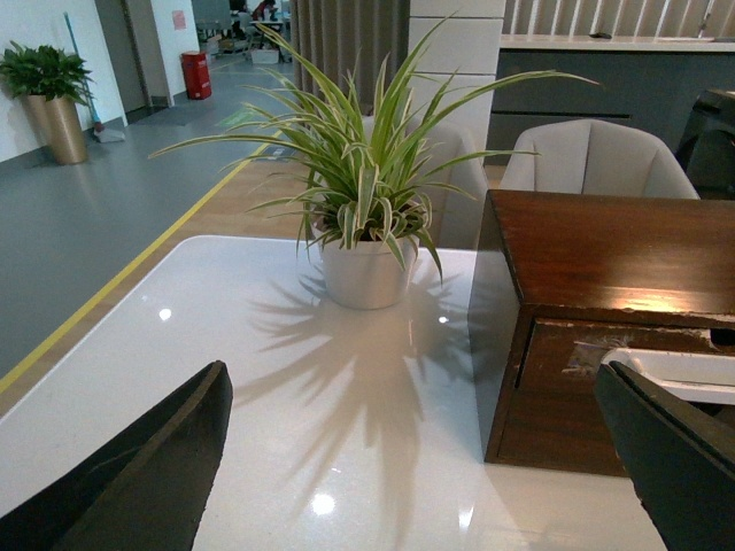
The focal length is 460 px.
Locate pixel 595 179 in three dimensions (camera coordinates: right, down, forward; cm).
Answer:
(57.5, -25.7, 114.5)

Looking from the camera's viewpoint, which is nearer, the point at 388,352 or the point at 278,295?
the point at 388,352

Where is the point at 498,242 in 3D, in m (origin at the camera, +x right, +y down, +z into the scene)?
(0.140, -0.041, 0.484)

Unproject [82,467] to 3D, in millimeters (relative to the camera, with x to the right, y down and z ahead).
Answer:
(-42, 28, 67)

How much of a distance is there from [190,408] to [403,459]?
1.458 ft

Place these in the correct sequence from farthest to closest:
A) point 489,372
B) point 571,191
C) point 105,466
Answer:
1. point 571,191
2. point 489,372
3. point 105,466

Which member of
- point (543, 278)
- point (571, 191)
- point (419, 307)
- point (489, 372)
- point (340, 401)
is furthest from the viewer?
point (571, 191)

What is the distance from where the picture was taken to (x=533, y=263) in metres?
0.423

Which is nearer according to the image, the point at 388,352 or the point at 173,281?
the point at 388,352

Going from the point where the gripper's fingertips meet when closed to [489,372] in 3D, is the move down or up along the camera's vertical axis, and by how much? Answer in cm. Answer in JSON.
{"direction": "down", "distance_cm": 7.4}

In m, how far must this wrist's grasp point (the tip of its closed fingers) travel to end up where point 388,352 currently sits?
0.542

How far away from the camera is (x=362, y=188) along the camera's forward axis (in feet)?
1.582

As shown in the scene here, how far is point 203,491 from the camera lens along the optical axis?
0.089 meters

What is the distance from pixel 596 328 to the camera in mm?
367

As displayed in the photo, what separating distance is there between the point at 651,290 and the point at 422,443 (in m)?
0.276

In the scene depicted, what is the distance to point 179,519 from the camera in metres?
0.080

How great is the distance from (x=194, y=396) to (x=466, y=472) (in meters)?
0.447

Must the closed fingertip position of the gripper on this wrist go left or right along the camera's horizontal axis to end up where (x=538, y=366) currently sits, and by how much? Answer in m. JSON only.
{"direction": "right", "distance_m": 0.138}

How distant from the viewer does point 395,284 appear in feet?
2.285

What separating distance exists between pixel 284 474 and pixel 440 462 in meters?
0.164

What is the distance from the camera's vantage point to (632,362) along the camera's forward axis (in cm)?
37.2

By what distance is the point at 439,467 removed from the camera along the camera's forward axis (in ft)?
1.570

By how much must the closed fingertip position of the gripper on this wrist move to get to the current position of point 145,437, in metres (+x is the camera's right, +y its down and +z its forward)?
(-0.045, 0.004, -0.028)

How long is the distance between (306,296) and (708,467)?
2.291 ft

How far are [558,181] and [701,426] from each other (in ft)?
3.916

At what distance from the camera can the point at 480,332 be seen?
22.22 inches

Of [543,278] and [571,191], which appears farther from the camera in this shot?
[571,191]
